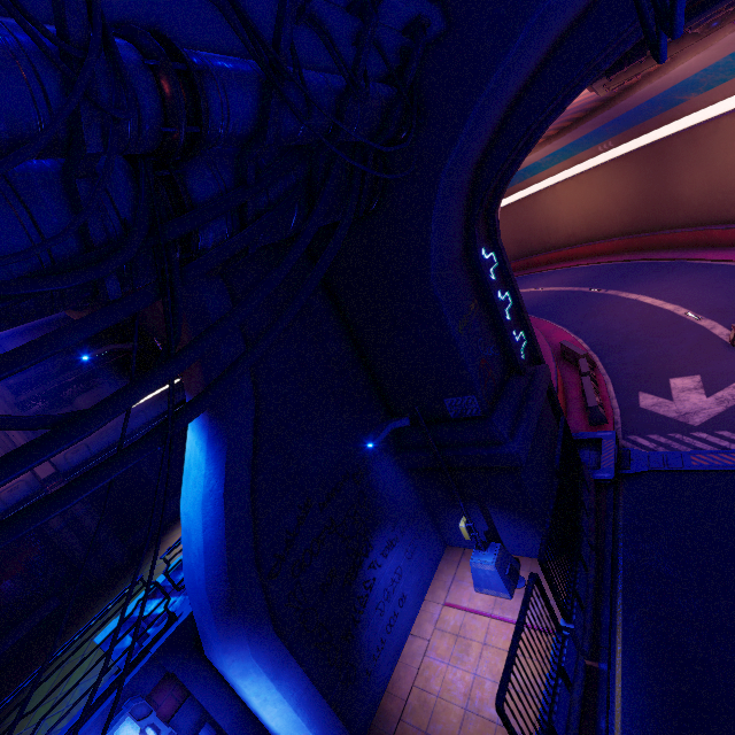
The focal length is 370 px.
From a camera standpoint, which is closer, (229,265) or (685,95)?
(229,265)

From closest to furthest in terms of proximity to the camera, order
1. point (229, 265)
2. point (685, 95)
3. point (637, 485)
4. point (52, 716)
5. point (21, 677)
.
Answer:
point (229, 265) → point (52, 716) → point (21, 677) → point (637, 485) → point (685, 95)

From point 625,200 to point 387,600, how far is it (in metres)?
35.3

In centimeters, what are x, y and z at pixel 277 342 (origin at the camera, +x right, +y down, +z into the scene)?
(-210, -57, 855)

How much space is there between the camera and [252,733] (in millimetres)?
8086

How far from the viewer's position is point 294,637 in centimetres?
752

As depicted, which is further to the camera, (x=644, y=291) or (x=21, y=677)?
(x=644, y=291)

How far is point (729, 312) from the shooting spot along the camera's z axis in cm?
1712

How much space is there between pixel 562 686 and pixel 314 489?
19.8 ft

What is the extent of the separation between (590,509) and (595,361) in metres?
10.6

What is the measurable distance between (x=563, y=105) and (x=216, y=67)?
30.8 feet

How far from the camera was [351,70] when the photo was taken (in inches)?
190

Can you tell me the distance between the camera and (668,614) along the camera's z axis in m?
8.02

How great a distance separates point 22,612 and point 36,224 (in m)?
12.7

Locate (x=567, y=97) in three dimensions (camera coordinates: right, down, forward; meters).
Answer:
(5.05, -6.81, 9.26)

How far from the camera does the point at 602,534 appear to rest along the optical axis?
1012 centimetres

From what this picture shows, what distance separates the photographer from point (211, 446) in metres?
6.89

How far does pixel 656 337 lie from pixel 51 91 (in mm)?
22628

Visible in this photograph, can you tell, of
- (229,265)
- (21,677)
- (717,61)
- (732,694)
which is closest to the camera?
(229,265)

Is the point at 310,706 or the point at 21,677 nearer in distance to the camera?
the point at 310,706

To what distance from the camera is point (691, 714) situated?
21.6 feet

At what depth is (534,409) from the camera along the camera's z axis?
10023 mm

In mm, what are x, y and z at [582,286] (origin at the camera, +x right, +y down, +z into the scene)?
(17303, -6506, 29531)
